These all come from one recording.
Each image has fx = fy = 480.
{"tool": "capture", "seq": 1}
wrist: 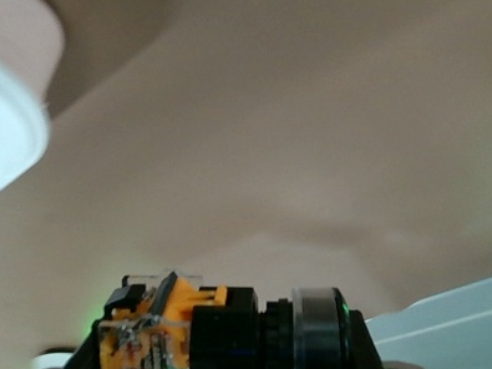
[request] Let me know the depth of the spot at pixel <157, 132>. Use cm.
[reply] Somewhere near 55.9 centimeters.
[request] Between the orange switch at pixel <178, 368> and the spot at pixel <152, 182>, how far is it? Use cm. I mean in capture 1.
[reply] It comes to 50.9 centimeters.
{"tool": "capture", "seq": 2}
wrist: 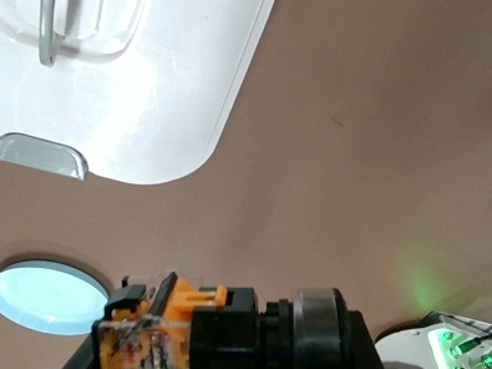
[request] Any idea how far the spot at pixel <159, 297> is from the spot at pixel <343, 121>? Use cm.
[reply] It comes to 41.5 centimeters.
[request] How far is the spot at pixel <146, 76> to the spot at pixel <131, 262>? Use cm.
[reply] Around 45.0 centimeters, point to point.
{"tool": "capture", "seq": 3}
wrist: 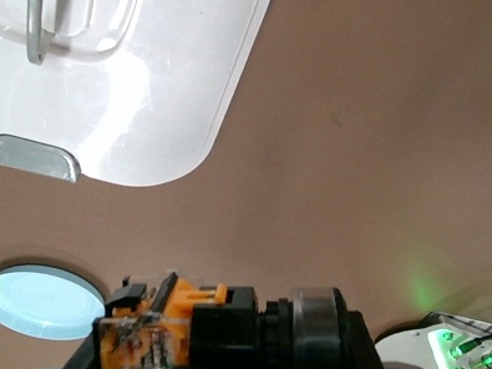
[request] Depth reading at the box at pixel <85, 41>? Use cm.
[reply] About 28.7 centimeters from the camera.
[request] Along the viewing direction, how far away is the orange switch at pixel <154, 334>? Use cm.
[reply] Its depth is about 12.7 centimeters.
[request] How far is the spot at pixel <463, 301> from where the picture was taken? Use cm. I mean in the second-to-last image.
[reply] 74.2 centimeters, roughly.
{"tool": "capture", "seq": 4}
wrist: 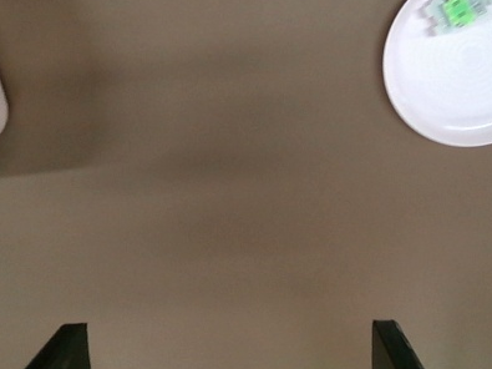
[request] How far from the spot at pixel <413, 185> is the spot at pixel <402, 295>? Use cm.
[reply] The distance is about 14.8 centimeters.
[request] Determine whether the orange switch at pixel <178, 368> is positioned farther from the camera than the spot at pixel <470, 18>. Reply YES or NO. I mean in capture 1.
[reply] NO
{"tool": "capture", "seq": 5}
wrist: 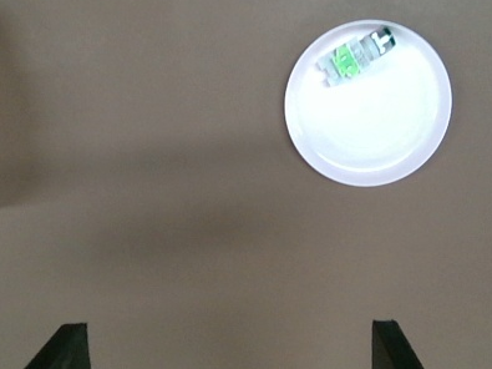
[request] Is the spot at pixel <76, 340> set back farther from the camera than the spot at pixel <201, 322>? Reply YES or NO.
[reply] NO
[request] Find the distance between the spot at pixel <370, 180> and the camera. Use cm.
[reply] 55.1 centimeters, roughly.
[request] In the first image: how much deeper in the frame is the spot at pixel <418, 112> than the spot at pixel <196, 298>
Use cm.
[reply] I'd say 38.2 centimeters.
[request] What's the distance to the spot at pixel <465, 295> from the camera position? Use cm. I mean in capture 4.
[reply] Roughly 58.5 centimeters.
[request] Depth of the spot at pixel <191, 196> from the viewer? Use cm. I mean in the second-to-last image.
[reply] About 57.7 centimeters.
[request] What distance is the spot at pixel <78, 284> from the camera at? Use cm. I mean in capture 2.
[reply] 73.8 centimeters from the camera.
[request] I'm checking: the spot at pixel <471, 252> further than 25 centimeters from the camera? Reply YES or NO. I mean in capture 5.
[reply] YES
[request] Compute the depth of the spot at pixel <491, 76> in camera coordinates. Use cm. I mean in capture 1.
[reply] Approximately 47.8 centimeters.
